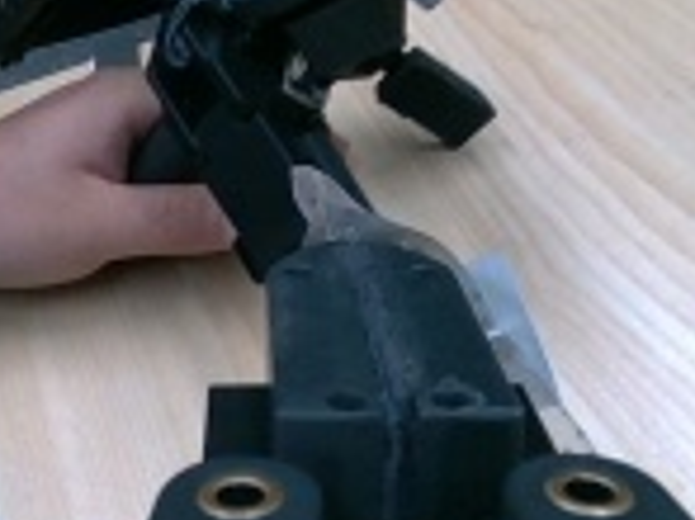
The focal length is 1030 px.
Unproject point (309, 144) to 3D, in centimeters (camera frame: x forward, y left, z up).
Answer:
(29.8, 1.1, 3.4)

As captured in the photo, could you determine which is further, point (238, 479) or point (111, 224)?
point (111, 224)

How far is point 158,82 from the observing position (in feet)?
0.967

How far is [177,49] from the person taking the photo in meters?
0.286

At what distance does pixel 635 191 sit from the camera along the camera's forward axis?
36.9 cm

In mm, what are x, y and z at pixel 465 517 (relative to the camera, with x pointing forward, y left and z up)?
(81, -9, -20)

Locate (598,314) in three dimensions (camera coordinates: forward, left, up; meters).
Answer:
(0.332, -0.078, -0.017)

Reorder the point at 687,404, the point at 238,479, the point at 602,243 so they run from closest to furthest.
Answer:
1. the point at 238,479
2. the point at 687,404
3. the point at 602,243

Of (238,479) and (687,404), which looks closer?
(238,479)

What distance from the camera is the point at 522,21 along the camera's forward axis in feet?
1.470

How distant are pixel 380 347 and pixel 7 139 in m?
0.268

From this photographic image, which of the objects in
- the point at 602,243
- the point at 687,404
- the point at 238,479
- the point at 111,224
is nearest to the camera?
the point at 238,479

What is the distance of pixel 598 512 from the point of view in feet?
0.232

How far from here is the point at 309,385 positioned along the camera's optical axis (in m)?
0.085

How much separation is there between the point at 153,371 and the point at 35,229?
0.060 meters

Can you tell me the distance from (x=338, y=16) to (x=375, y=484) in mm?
223

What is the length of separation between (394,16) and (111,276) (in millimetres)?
141

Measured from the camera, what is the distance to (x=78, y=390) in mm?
332

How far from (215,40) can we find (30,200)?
0.087 metres

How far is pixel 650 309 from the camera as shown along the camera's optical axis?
331 millimetres

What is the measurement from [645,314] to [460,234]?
0.068 m

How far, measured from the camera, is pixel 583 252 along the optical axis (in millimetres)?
351

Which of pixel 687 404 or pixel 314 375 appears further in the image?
pixel 687 404
